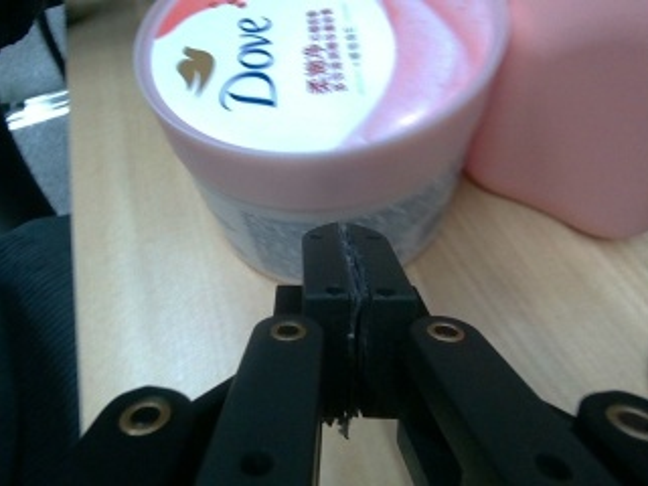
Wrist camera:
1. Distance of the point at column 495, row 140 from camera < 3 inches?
no
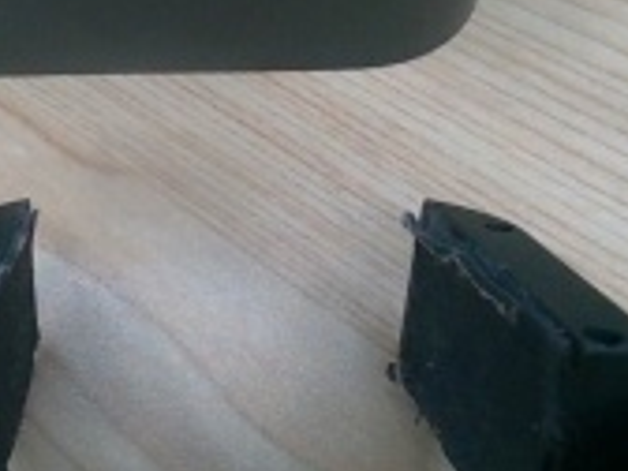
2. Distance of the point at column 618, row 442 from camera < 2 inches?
no
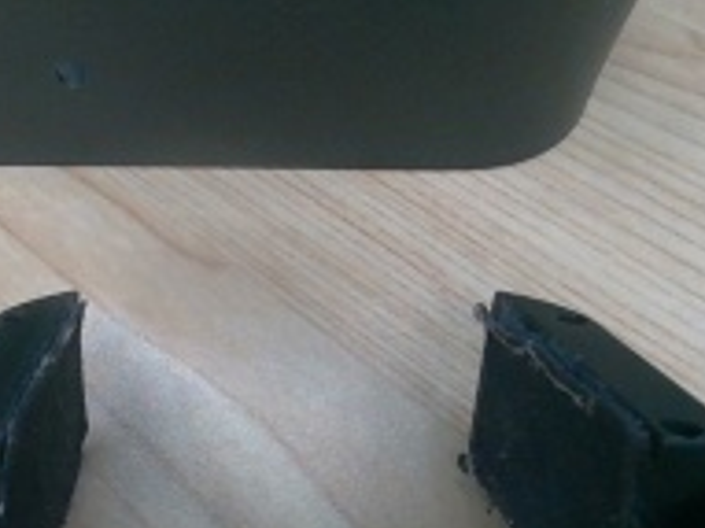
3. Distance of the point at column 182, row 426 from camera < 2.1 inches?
no
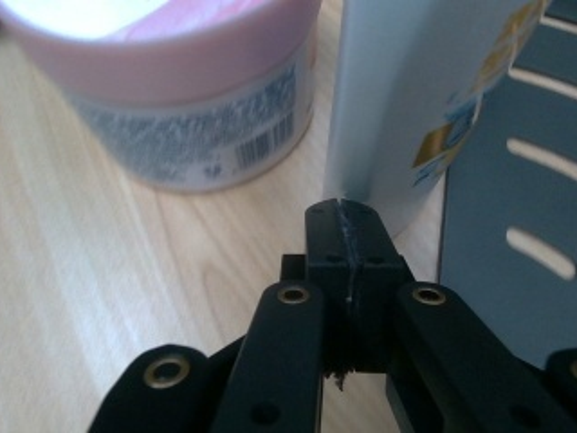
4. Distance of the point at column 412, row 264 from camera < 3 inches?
no
